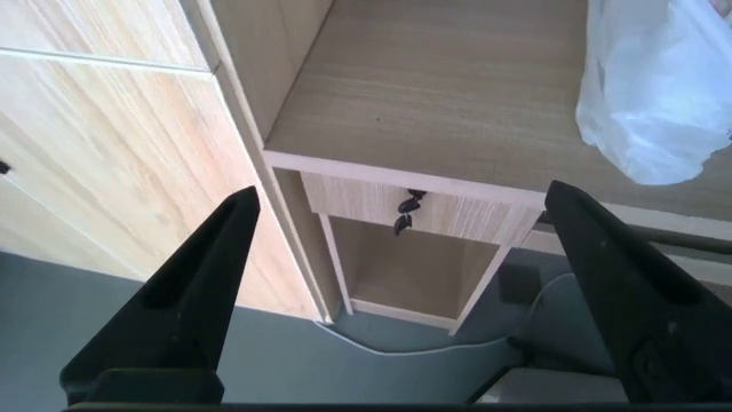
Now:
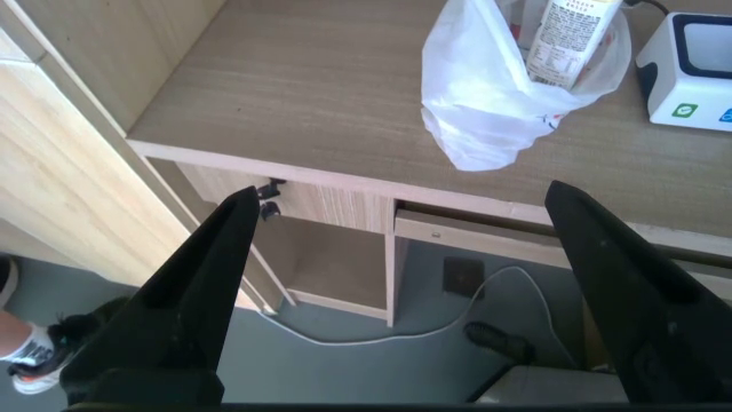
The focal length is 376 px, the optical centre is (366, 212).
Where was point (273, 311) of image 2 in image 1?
[331, 321]
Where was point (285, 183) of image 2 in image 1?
[424, 195]
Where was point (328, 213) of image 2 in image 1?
[456, 226]
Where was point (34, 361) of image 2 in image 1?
hidden
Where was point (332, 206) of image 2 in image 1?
[464, 219]
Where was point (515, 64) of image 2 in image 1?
out of view
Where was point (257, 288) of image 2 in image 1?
[324, 299]
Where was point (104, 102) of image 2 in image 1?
[253, 111]
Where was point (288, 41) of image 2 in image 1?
[411, 48]
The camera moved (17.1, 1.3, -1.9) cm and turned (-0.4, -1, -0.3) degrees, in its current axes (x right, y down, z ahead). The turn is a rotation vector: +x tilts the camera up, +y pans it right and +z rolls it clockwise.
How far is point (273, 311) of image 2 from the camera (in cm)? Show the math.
Match in image 1: (331, 321)
Lens distortion: small
Corrected for the turn = (331, 321) rotated by (0.4, 1, 0.3) degrees = (337, 318)
Shift in x = 337 - 273 = 64 px
Pixels from centre = 337 - 366 = -29 px
Depth = (focal length * move right - pixels from centre * move ahead) / shift = (376 * 17.1 - (-29) * (-1.9)) / 64 = (6429.6 - 55.1) / 64 = 6374.5 / 64 = 99.6 cm
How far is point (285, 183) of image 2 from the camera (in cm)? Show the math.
Match in image 1: (424, 195)
Lens distortion: small
Corrected for the turn = (424, 195) rotated by (0.4, 1, 0.3) degrees = (431, 193)
Shift in x = 431 - 285 = 146 px
Pixels from centre = 431 - 366 = 65 px
Depth = (focal length * move right - pixels from centre * move ahead) / shift = (376 * 17.1 - 65 * (-1.9)) / 146 = (6429.6 - (-123.5)) / 146 = 6553.1 / 146 = 44.9 cm
